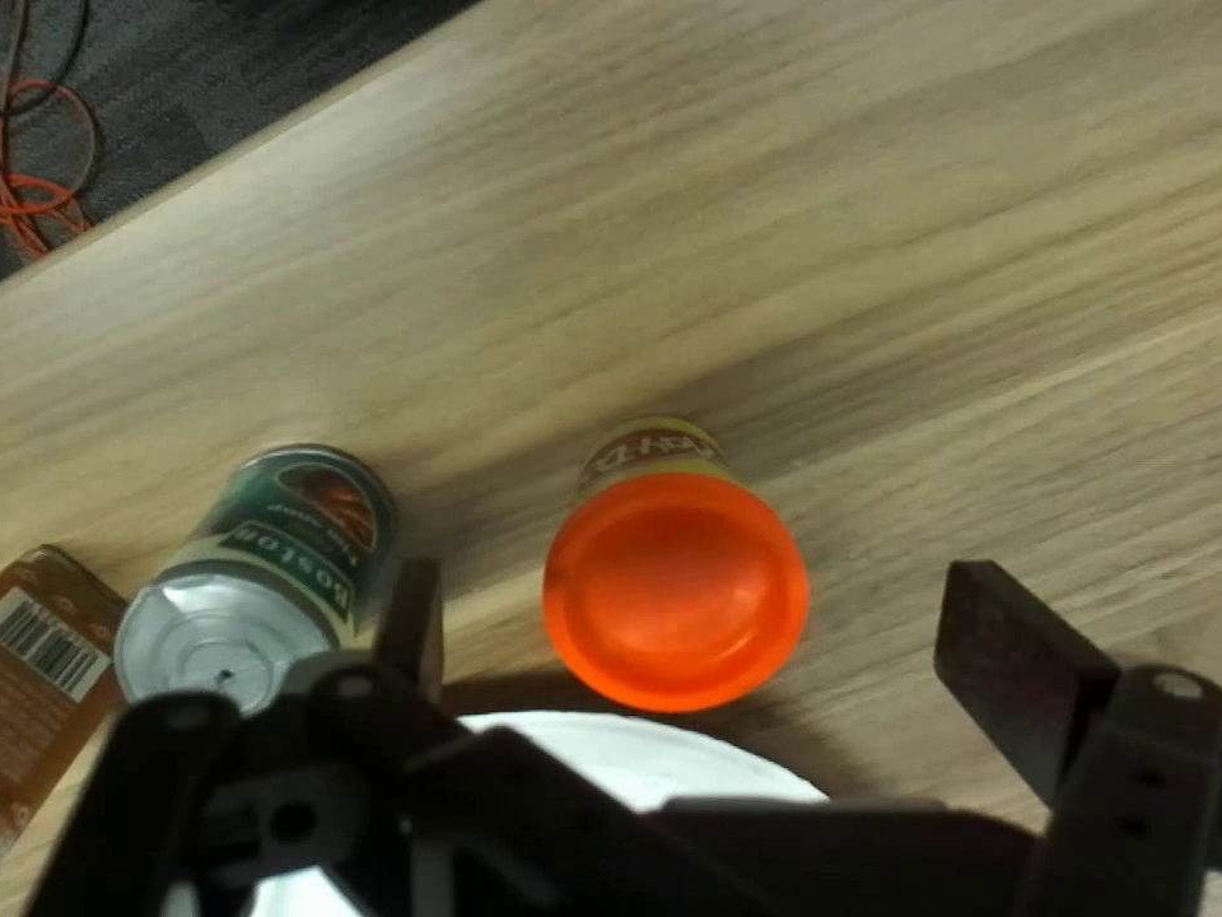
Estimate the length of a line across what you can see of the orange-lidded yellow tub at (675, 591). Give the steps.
Physical size: about 5.1 cm
Edges: (564, 664), (760, 498)
Size in the image = sqrt((760 - 564)^2 + (664 - 498)^2) = 257 px
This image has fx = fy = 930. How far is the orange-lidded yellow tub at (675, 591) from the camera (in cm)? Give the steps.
Distance = focal length * physical size / size in the image = 930 * 5.1 / 257 = 18.5 cm
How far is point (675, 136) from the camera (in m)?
0.20
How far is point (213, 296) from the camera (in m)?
0.22
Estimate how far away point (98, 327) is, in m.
0.22
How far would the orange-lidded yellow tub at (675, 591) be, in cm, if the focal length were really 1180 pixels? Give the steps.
Distance = focal length * physical size / size in the image = 1180 * 5.1 / 257 = 23.4 cm
